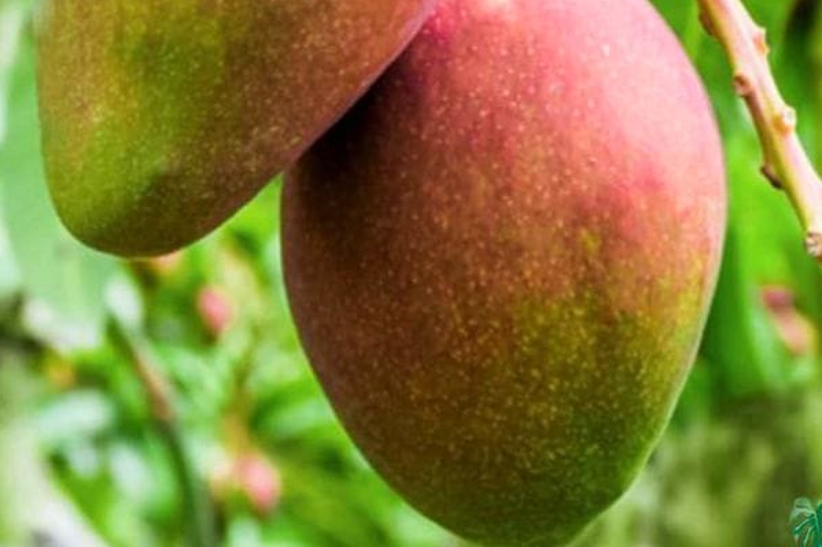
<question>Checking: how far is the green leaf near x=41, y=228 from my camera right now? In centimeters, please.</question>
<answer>approximately 84.4 cm</answer>
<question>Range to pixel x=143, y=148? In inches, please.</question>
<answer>approximately 22.3 in</answer>
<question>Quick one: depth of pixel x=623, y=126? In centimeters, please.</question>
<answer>approximately 59.2 cm</answer>
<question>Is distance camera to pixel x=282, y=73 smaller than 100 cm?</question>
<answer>yep</answer>
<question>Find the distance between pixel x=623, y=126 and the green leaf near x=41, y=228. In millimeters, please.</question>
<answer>approximately 288 mm</answer>
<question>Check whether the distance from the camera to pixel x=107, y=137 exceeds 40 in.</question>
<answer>nope</answer>
